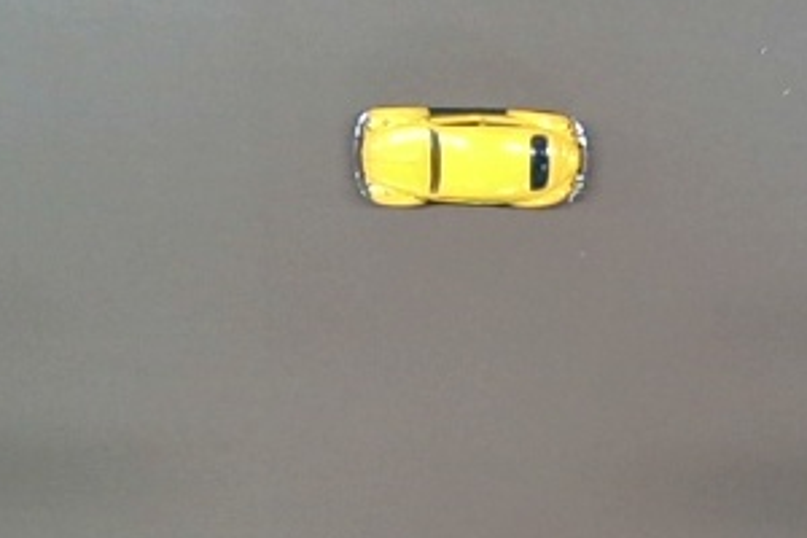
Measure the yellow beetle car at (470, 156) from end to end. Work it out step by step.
Physical size ≈ 11.4 cm
Edge pixels: (353, 156), (587, 156)
Apparent size = 587 - 353 = 234 px
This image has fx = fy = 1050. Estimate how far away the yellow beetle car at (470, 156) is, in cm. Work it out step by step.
Depth = focal length · physical size / apparent size = 1050 · 11.4 / 234 = 51.2 cm
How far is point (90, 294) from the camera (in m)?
0.541
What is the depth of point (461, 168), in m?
0.490
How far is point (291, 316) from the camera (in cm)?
54.6
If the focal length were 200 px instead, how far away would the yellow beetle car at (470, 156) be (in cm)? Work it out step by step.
Depth = focal length · physical size / apparent size = 200 · 11.4 / 234 = 9.7 cm
